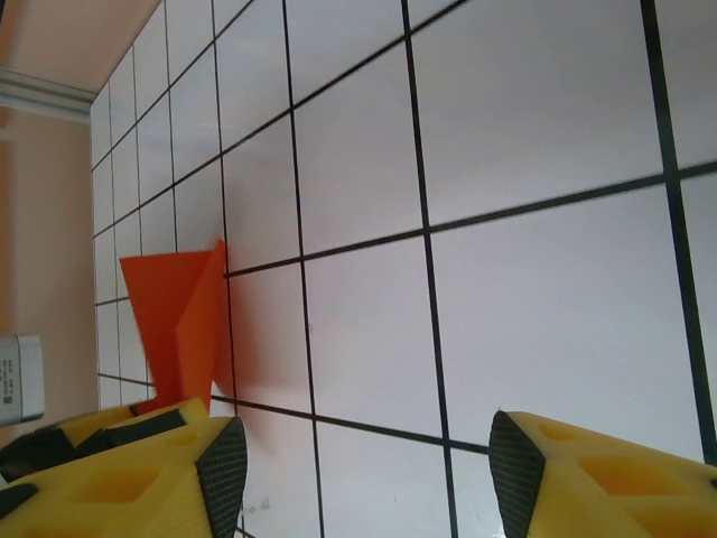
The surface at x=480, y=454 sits 193 mm from the camera.
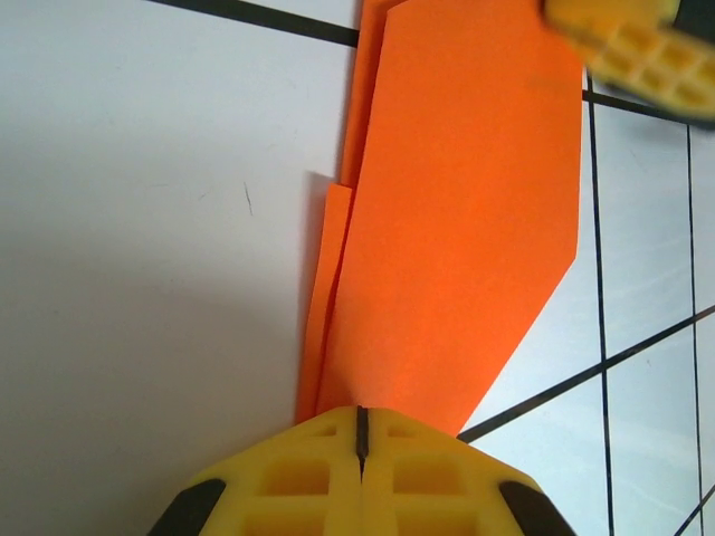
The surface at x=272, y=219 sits 85 mm from the camera.
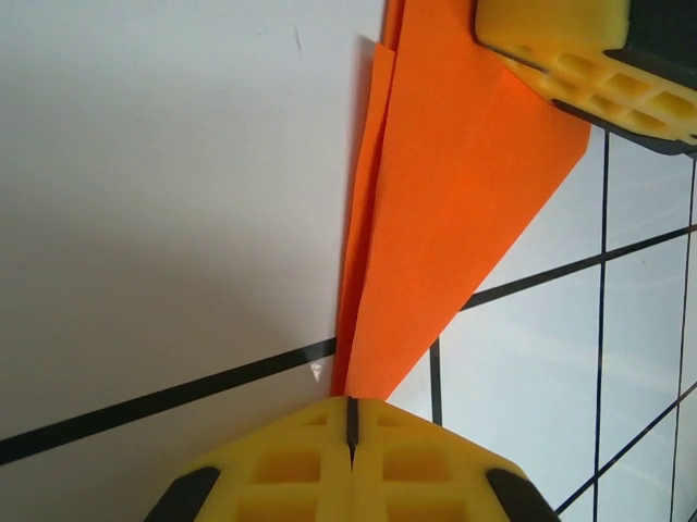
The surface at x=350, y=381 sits 102 mm from the camera.
